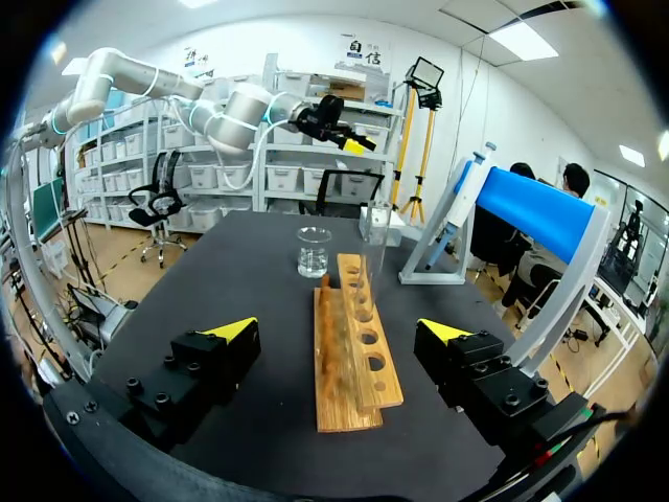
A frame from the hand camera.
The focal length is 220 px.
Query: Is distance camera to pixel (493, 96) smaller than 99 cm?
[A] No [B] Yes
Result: [A] No
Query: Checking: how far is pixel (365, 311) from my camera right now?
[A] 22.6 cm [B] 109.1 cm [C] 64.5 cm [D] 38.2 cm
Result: [A] 22.6 cm
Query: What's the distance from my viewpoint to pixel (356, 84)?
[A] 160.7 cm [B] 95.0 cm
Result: [A] 160.7 cm
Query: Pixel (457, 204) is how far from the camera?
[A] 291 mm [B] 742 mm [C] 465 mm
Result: [A] 291 mm
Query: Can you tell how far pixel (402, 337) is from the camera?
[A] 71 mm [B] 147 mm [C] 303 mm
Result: [C] 303 mm
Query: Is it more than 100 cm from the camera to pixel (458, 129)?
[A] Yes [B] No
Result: [A] Yes
